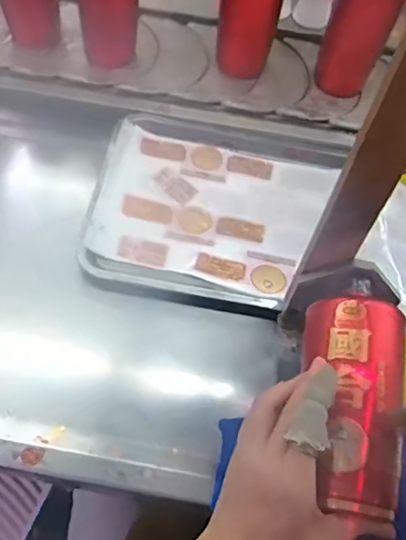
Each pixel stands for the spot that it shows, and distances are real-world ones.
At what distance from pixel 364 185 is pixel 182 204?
11.54 inches

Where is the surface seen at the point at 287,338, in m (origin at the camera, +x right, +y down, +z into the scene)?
(0.092, 0.075, 0.571)

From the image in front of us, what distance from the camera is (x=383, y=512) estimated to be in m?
0.39

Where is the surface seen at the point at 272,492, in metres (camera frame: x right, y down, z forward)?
(0.047, 0.151, 0.354)

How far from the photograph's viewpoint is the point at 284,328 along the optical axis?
569 millimetres

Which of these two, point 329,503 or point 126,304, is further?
point 126,304

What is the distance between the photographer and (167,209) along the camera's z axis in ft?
2.12

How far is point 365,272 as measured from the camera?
482mm

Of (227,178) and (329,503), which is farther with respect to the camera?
(227,178)

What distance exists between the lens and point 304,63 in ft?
2.61

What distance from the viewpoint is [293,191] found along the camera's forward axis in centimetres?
68.2

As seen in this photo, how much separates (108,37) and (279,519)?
646mm

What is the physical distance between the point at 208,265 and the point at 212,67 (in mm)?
334

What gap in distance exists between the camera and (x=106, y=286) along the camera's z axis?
0.58m

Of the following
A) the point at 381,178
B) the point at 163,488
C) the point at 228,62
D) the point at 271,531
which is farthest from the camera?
the point at 228,62

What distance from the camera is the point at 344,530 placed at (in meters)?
0.38

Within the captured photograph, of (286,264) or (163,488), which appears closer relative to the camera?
(163,488)

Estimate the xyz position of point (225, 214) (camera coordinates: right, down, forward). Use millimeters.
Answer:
(28, -71, 659)

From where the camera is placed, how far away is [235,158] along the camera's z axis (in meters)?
0.70

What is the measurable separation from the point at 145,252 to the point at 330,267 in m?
0.23

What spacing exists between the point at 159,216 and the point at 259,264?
0.447 feet

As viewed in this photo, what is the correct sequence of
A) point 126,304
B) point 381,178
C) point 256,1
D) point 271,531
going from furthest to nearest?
point 256,1
point 126,304
point 381,178
point 271,531

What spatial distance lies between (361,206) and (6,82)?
55.5 centimetres
